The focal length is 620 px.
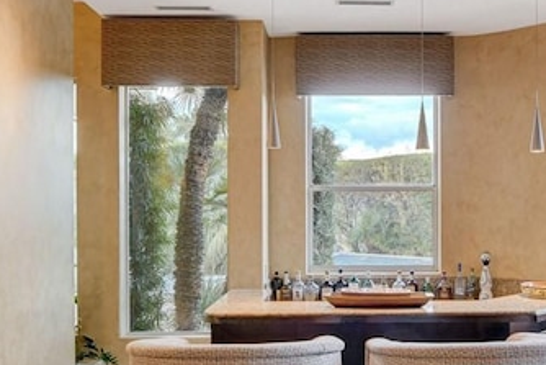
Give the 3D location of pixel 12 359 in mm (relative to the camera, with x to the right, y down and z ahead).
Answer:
(-1385, 956, 3545)

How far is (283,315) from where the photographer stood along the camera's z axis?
2.79 metres

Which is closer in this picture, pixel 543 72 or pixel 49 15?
pixel 49 15

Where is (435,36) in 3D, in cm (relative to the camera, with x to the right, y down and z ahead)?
(137, -122, 515)

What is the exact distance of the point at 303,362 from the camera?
2.25 m

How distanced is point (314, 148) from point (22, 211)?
2.49m

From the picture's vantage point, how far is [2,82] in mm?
3531

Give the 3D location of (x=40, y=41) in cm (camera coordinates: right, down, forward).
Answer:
(-135, -82, 395)

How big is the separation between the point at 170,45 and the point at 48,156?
1432mm

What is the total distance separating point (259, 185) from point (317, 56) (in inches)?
48.3

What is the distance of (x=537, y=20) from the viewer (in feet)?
15.6

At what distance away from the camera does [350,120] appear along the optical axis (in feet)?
17.6

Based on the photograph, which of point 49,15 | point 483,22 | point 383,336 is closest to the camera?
point 383,336

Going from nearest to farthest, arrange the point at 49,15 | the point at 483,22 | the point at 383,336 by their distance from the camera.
the point at 383,336, the point at 49,15, the point at 483,22

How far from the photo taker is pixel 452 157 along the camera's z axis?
5227 millimetres

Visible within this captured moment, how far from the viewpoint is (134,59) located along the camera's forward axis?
16.4ft

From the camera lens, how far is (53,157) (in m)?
4.05

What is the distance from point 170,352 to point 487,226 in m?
3.56

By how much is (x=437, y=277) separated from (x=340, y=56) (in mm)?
2019

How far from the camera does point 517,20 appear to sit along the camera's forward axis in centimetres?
476

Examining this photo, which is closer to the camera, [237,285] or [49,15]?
[49,15]

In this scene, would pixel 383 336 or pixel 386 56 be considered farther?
pixel 386 56

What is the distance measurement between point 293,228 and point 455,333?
256 cm
